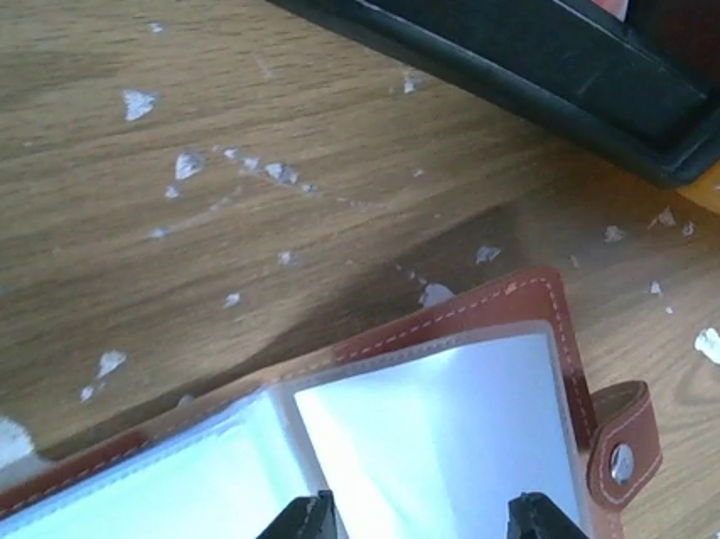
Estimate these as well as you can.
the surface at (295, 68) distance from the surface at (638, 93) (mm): 79
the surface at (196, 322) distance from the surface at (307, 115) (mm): 54
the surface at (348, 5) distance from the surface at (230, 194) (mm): 47
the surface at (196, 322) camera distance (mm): 144
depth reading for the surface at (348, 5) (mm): 127
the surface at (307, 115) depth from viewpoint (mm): 156
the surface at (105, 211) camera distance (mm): 137
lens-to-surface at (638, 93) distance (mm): 149
